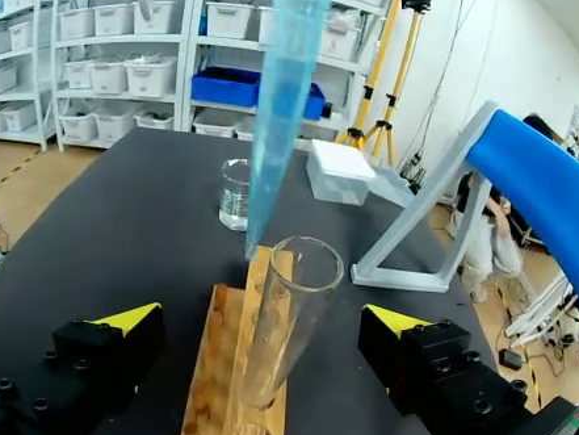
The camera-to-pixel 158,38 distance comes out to 4.4 feet.
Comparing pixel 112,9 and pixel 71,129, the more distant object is pixel 71,129.
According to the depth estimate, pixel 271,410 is 0.4 feet from the camera.
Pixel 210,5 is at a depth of 4.1 feet.
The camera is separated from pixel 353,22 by 4.1 feet.
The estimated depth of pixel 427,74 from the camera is 6.4 feet.
